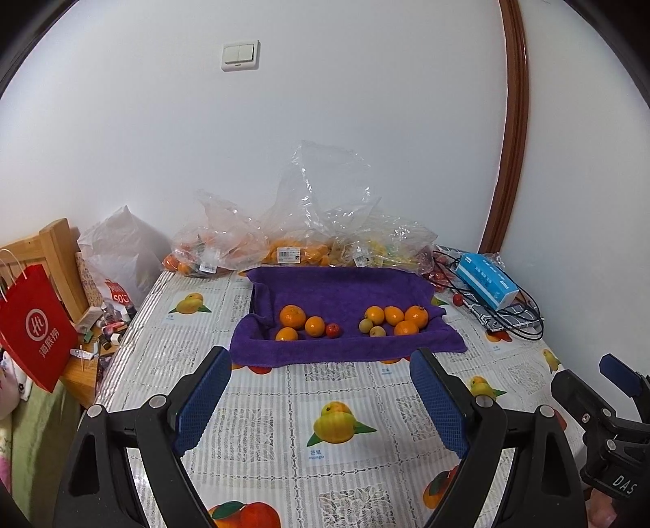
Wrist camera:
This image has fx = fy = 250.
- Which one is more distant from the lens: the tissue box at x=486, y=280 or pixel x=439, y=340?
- The tissue box at x=486, y=280
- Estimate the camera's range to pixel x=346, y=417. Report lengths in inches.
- 11.2 inches
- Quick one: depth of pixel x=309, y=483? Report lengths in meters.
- 0.208 meters
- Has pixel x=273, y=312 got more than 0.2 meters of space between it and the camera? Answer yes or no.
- Yes
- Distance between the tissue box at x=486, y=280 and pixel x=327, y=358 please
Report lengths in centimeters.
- 41.0 centimeters
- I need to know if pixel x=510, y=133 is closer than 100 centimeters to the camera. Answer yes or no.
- Yes
